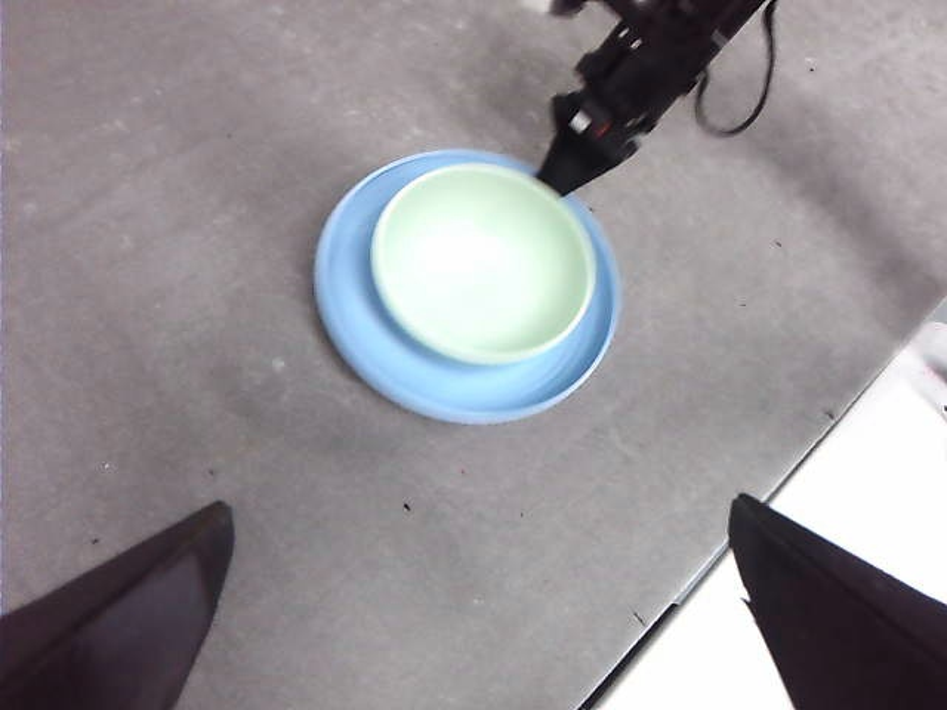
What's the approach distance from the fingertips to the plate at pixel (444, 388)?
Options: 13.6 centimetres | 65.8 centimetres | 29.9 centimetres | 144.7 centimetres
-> 29.9 centimetres
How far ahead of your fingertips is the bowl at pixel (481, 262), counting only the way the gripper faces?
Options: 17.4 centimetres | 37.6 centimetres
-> 37.6 centimetres
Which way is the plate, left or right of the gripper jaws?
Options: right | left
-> left
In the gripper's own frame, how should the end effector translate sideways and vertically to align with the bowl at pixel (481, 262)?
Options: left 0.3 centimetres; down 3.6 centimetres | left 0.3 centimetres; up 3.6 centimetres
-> left 0.3 centimetres; down 3.6 centimetres
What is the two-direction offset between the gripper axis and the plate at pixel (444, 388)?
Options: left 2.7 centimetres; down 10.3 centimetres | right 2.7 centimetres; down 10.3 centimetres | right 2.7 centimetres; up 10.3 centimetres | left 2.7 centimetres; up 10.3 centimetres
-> left 2.7 centimetres; down 10.3 centimetres
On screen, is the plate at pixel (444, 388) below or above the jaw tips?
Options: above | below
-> above
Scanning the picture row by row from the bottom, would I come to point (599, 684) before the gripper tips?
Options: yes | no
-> yes
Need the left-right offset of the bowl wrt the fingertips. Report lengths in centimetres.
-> Left 0.3 centimetres.
